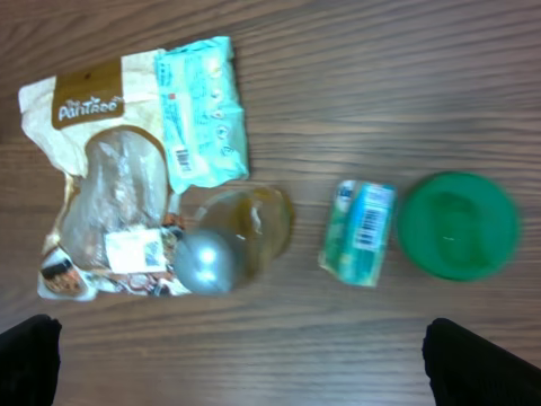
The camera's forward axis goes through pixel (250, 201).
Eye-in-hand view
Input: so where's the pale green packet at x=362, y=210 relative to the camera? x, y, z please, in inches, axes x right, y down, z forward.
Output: (3.1, 0.2, 10.2)
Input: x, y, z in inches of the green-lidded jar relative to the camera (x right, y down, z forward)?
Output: (4.8, 0.5, 8.5)
